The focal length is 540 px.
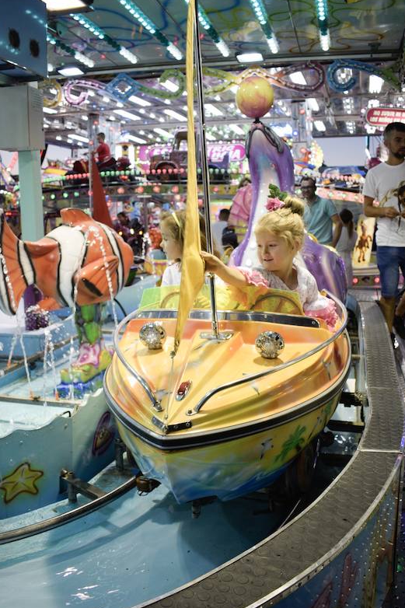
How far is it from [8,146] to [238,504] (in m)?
4.53

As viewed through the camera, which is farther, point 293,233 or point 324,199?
point 324,199

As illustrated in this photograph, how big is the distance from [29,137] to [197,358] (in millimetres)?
4261

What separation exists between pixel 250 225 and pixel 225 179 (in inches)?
251

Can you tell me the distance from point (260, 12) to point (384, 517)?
692cm

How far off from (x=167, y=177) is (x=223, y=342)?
27.7 ft

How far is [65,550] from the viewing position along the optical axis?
2.55m

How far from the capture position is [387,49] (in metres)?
8.29

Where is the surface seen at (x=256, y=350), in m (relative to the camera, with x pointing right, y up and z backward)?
(0.23, -0.20, -2.33)

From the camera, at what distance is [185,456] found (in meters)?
1.92

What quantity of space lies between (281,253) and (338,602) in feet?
5.45

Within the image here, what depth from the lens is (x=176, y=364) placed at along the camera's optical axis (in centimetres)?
223

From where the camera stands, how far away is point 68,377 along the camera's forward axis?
4.59 meters

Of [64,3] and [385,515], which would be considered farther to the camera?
[64,3]

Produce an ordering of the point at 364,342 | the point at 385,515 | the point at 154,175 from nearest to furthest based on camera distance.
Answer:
the point at 385,515
the point at 364,342
the point at 154,175

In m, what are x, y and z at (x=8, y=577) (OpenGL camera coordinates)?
(-0.84, -1.18, -2.37)

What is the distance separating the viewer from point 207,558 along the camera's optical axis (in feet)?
7.77

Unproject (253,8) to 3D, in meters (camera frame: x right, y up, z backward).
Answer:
(0.64, 3.73, -6.86)

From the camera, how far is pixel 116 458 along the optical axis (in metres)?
3.35

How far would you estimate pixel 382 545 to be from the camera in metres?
1.61

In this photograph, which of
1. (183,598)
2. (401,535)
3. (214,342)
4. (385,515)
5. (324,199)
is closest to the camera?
(183,598)

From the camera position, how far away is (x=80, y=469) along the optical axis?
311cm

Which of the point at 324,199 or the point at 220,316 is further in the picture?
the point at 324,199
